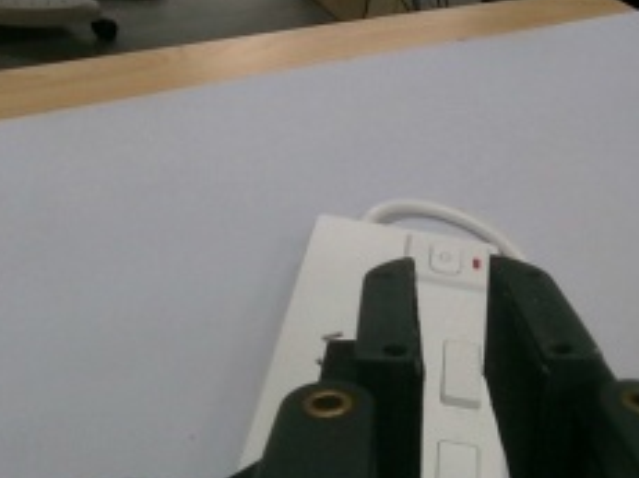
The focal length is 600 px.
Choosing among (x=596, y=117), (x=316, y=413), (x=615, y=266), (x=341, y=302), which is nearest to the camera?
(x=316, y=413)

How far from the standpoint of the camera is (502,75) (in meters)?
0.449

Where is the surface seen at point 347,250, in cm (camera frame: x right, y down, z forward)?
(1.3, 0.5, 25.8)

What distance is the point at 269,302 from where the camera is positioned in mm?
267

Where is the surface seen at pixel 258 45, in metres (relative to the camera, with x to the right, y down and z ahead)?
(-0.045, -0.150, 0.482)

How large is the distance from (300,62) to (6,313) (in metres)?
0.286

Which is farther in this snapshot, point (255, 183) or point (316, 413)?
point (255, 183)

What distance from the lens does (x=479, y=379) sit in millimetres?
211

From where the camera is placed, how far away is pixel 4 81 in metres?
0.424

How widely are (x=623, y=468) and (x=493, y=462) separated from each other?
0.461ft

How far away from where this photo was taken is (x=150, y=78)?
17.03 inches

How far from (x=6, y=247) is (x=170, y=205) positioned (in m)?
0.073

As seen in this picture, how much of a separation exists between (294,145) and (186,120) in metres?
0.067

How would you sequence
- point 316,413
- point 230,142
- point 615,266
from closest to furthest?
point 316,413 < point 615,266 < point 230,142

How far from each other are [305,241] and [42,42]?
1.653 m

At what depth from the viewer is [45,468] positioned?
0.207 meters

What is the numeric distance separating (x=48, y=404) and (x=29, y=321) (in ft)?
0.141

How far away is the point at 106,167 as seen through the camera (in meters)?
0.333

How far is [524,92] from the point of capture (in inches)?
16.96

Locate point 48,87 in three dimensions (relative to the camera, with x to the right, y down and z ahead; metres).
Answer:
(-0.175, -0.099, 0.419)

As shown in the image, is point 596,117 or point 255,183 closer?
point 255,183

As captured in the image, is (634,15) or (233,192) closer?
(233,192)

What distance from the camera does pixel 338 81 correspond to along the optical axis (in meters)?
0.422
